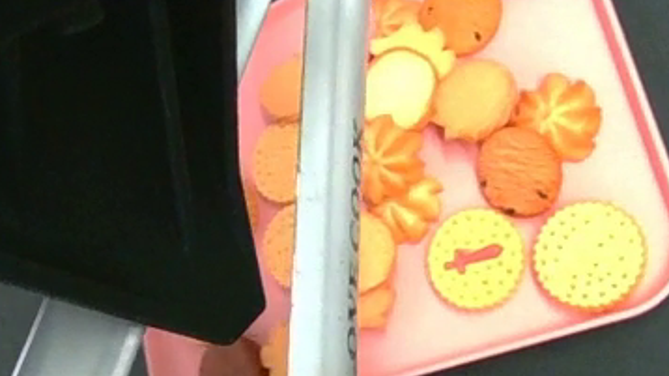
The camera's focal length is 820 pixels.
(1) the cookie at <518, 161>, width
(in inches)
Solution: roughly 1.5 inches
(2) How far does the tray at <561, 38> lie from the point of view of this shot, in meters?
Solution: roughly 0.374 meters
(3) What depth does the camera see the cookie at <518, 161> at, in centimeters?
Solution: roughly 36.8 centimeters
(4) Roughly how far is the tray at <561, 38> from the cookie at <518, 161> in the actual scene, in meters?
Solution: roughly 0.062 meters
